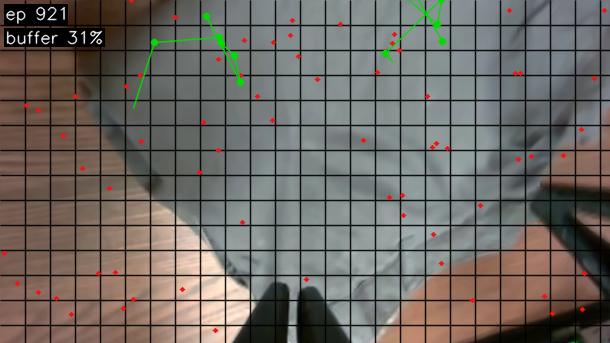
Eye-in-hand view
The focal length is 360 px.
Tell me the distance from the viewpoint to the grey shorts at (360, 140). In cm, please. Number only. 22.8
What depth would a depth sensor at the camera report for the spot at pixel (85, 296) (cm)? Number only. 22.3
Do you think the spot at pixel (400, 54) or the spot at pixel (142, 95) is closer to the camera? spot at pixel (142, 95)
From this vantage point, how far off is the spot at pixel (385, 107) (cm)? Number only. 22.2
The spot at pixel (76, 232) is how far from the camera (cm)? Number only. 19.9
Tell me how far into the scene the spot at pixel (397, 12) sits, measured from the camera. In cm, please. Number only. 19.3
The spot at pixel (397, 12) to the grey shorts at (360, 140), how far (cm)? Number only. 7.6
